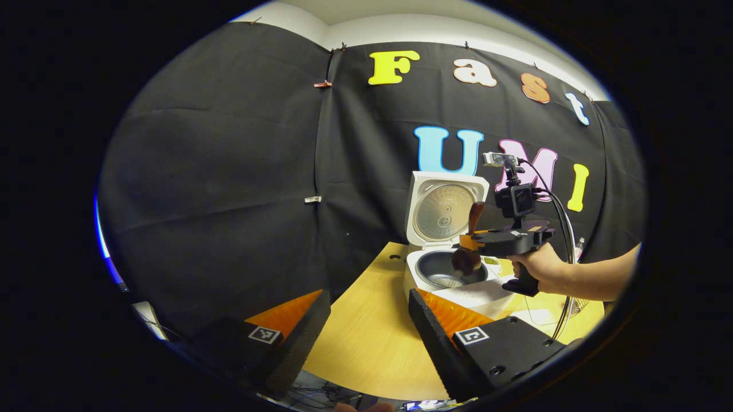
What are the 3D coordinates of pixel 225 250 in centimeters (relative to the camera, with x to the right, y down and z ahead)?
(-50.6, 16.1, 49.2)

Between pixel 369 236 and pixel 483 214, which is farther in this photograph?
pixel 369 236

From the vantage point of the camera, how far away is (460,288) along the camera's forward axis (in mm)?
309

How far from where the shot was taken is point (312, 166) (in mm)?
855

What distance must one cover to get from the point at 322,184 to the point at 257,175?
36.4 centimetres

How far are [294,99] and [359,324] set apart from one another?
1.002 m

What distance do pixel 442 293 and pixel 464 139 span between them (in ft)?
2.408

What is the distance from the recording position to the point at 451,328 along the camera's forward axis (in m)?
0.074

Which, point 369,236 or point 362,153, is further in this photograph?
point 369,236

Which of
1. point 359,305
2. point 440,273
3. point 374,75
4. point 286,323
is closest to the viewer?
point 286,323

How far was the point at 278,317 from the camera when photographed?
0.287 ft

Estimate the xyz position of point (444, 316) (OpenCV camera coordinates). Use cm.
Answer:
(4.9, 7.7, 9.1)

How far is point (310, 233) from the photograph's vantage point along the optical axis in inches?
35.42

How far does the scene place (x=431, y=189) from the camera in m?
0.449

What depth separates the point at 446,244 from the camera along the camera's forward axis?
0.537 metres

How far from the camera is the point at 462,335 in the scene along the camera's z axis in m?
0.062

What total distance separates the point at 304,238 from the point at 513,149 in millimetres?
1143
